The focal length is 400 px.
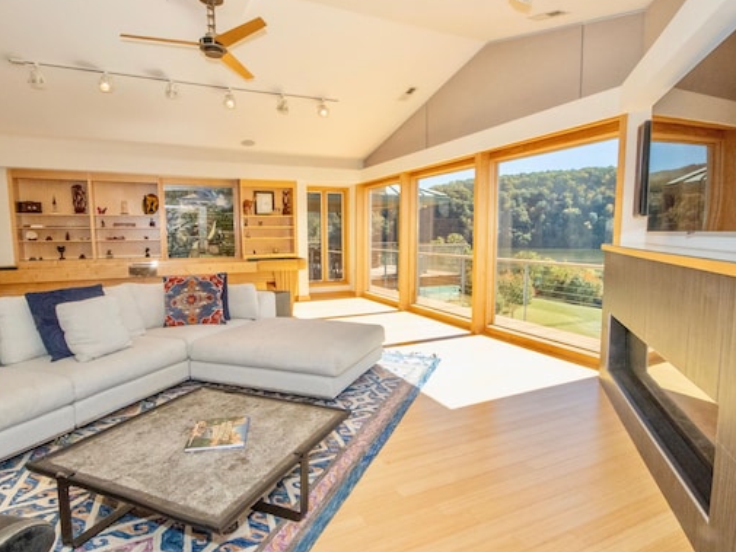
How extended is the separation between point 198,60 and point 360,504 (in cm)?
463

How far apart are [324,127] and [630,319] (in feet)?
16.7

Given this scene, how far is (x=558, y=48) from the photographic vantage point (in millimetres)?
3880

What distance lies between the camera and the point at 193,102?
204 inches

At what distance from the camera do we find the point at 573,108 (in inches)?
144

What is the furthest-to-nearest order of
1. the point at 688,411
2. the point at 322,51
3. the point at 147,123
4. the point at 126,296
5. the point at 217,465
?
the point at 147,123 > the point at 322,51 > the point at 126,296 > the point at 688,411 > the point at 217,465

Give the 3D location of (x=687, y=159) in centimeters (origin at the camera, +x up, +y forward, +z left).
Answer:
(64, 222, -174)

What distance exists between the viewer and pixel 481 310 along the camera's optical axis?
5036mm

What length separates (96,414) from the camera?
257cm

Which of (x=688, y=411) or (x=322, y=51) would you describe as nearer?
(x=688, y=411)

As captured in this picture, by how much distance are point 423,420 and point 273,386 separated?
1.12 m

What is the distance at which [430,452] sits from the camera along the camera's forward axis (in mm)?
2413

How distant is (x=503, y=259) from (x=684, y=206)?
2675 mm

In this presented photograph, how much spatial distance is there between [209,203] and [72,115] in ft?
7.74

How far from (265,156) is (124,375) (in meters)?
5.25

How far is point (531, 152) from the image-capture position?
439cm

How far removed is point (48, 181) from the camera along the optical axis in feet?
20.1

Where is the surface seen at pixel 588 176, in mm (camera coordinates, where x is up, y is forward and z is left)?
(980, 3983, -2158)

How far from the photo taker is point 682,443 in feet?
6.93

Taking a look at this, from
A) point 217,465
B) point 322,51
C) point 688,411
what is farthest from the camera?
point 322,51

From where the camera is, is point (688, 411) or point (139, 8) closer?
point (688, 411)

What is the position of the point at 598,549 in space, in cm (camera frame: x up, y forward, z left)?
(-112, 171, -94)

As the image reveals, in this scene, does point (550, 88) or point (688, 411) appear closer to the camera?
point (688, 411)
